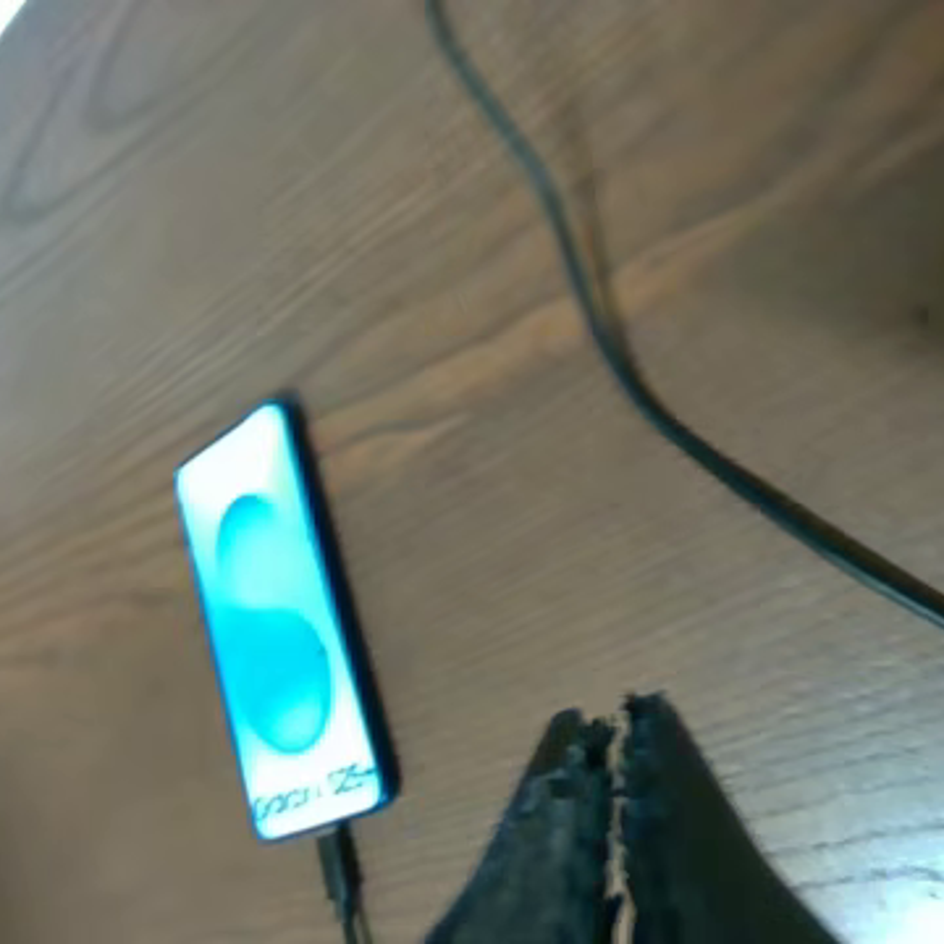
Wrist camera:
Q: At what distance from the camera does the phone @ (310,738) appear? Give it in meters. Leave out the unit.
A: 0.310
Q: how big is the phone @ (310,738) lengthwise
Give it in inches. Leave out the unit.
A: 6.1
